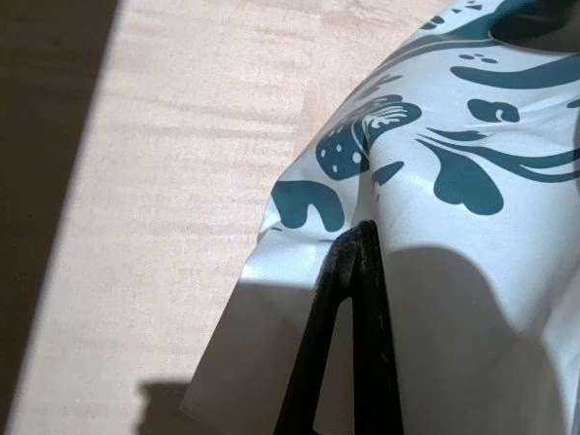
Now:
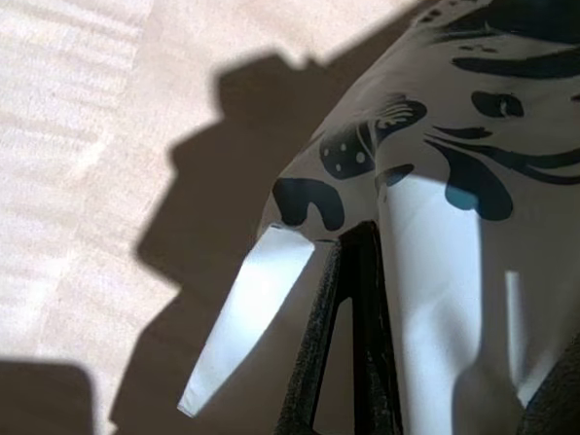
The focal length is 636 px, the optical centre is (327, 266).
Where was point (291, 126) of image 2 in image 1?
hidden
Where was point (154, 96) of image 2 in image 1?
hidden
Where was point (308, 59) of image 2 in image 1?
hidden
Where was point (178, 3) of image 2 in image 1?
[324, 93]
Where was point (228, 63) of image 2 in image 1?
hidden
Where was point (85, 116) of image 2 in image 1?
[259, 213]
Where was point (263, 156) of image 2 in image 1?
hidden
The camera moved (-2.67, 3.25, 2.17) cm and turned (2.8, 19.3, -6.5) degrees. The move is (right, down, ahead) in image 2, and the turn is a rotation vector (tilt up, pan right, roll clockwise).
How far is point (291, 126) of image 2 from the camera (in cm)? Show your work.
Match in image 1: hidden, so can't triangulate
Depth ≈ 24.4 cm
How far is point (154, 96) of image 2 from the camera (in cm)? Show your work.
Match in image 1: hidden, so can't triangulate
Depth ≈ 22.0 cm
